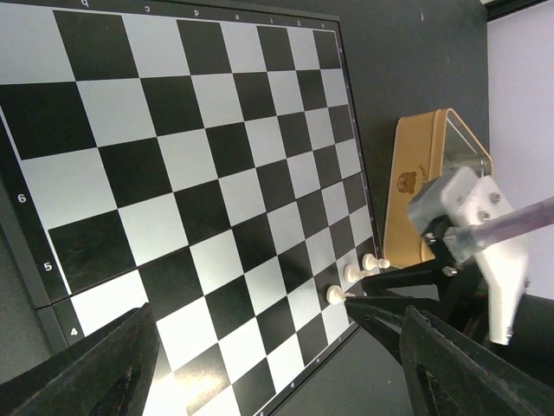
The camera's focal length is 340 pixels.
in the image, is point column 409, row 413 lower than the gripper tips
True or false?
true

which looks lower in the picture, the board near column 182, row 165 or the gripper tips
the gripper tips

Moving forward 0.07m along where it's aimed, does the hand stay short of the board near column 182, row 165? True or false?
true

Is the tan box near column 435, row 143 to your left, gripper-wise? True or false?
false

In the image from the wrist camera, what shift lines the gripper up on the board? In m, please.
0.058m left / 0.010m up

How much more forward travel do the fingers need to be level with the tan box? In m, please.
~0.288m

